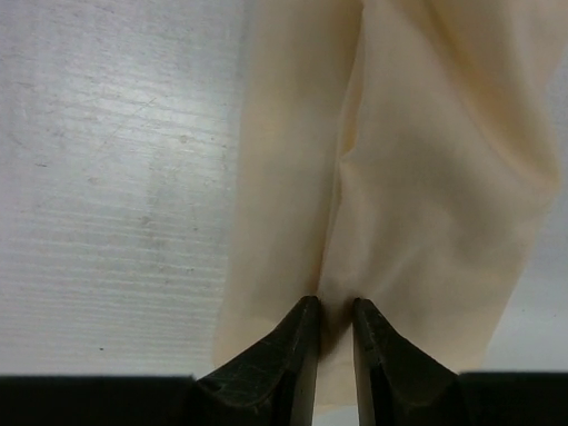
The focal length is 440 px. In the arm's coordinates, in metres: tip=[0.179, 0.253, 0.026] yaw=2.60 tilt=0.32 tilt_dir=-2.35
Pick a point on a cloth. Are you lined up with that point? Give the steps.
Cloth: at (399, 174)
Going straight down, the gripper lands at: (326, 288)
Offset right in the image ≈ 0.024 m
Offset up in the image ≈ 0.039 m
Image right, in the arm's axes = (cos(yaw), sin(yaw)) = (cos(2.60), sin(2.60)) = (-0.857, 0.516)
Image up, in the arm's axes = (-sin(yaw), cos(yaw)) = (-0.516, -0.857)
Move = offset right × image right + offset up × image up = 0.024 × (-0.857, 0.516) + 0.039 × (-0.516, -0.857) = (-0.041, -0.021) m
New position = tip + move = (0.179, 0.253) + (-0.041, -0.021) = (0.138, 0.232) m
Distance to move = √((-0.041)² + (-0.021)²) = 0.046 m
Lined up (within 0.02 m)? 0.046 ≥ 0.02, so no
